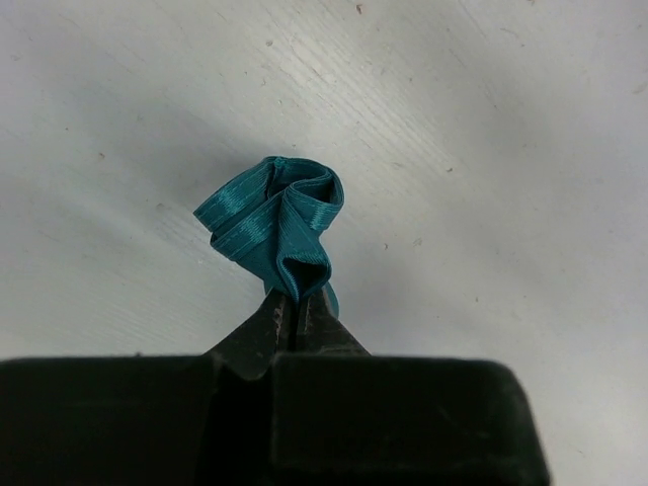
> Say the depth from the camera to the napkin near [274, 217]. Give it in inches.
It's roughly 5.4 in from the lens.
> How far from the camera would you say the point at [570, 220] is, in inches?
9.9 in from the camera.
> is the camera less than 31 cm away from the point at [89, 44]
yes
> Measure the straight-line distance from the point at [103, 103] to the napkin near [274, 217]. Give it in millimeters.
Best guess: 102 mm.
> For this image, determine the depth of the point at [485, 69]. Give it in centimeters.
Roughly 19.9 cm from the viewpoint.
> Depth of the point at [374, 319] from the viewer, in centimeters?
Depth: 25.3 cm.
